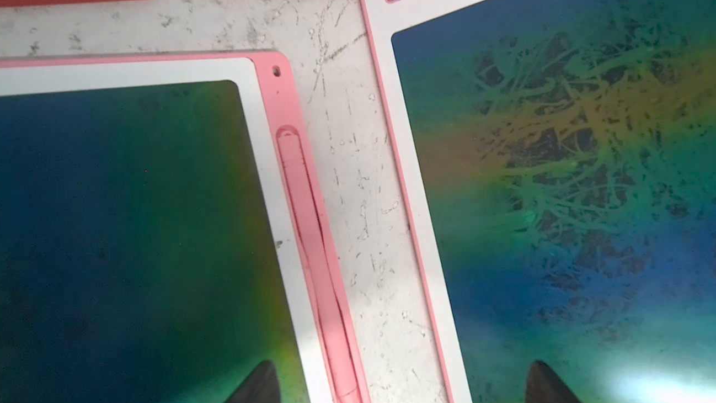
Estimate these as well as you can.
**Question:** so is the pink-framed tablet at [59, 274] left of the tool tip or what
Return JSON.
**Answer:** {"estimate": true}

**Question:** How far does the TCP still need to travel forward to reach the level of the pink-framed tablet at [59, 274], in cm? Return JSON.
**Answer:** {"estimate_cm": 3.2}

